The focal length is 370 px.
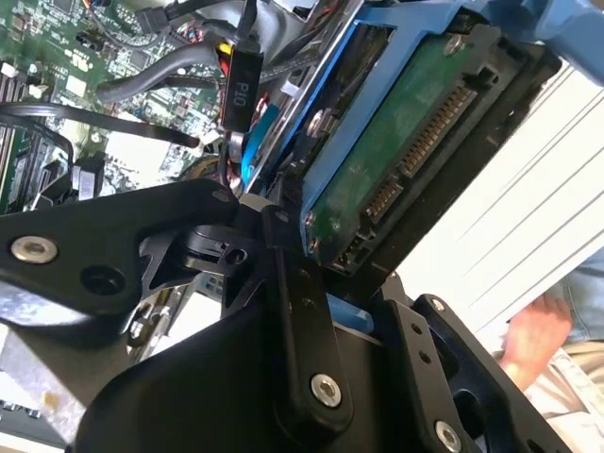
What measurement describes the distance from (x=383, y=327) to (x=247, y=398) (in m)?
0.047

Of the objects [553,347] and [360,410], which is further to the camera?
[553,347]

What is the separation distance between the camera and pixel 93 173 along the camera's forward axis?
13.7cm

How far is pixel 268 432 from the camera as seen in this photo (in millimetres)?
60

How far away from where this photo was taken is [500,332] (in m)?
0.630

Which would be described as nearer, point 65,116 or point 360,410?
point 360,410

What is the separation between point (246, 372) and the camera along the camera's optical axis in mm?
68

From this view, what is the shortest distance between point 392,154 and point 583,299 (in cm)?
72.2

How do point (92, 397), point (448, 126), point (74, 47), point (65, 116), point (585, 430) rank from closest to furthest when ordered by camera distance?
point (92, 397) → point (448, 126) → point (65, 116) → point (74, 47) → point (585, 430)

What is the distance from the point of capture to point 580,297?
2.082 feet

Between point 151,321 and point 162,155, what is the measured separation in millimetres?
159

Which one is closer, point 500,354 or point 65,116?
point 65,116

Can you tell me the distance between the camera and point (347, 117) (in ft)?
0.434

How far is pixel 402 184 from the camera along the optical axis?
0.094 m

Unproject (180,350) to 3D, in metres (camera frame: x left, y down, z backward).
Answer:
(0.021, 0.022, -0.066)

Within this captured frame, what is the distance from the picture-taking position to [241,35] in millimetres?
211

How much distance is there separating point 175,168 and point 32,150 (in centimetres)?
11.8

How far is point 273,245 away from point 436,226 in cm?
31.5

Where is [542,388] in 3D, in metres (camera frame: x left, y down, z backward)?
(-0.383, 0.258, -0.586)

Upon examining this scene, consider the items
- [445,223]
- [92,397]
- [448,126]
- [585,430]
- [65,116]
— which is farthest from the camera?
[585,430]

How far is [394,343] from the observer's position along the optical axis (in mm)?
89

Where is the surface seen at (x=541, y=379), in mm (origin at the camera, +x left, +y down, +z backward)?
(-385, 247, -591)
